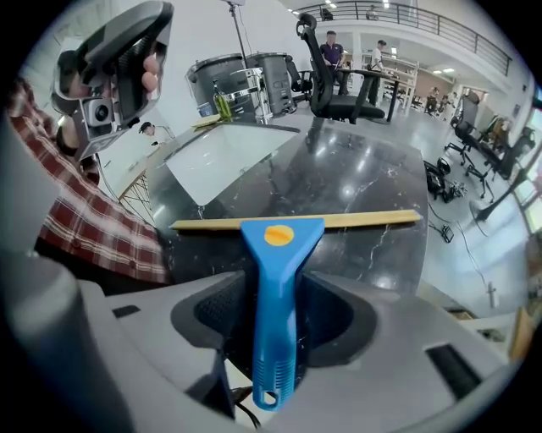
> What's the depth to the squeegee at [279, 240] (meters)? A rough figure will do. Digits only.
0.11
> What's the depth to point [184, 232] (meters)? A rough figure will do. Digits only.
0.18
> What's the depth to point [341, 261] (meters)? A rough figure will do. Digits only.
0.12
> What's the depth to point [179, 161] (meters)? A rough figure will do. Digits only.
0.34
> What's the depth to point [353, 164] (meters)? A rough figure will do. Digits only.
0.19
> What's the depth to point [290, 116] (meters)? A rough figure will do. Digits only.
0.38
